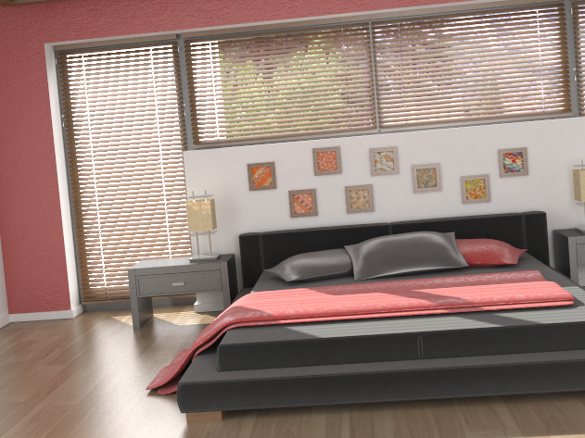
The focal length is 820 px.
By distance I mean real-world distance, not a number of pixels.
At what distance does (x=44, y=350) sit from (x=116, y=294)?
1.18 meters

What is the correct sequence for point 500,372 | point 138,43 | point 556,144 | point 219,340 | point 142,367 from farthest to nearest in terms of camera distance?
point 138,43 → point 556,144 → point 142,367 → point 219,340 → point 500,372

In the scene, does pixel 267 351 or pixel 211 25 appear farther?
pixel 211 25

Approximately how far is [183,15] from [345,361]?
3298 mm

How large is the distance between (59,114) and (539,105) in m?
3.66

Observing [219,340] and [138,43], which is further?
[138,43]

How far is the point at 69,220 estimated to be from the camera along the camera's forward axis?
6.41 meters

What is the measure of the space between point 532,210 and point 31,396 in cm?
361

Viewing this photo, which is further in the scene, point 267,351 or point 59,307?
point 59,307

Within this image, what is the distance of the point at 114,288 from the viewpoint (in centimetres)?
645

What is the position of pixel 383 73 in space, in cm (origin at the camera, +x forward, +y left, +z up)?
(616, -68, 109)

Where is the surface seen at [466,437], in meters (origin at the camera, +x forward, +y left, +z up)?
(3.27, -0.68, -0.85)

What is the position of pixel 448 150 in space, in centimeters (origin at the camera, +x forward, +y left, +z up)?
(590, -111, 49)

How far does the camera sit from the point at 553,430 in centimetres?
327

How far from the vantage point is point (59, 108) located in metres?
6.36

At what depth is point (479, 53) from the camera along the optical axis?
6.15 metres

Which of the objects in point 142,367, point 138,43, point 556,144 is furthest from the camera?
point 138,43

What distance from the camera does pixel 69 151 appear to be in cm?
639

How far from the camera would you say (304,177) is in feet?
19.6

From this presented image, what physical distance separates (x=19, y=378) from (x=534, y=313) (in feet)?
9.32

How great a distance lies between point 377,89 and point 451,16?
0.76 meters

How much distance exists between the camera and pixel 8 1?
18.9 feet

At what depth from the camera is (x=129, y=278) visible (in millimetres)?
5694
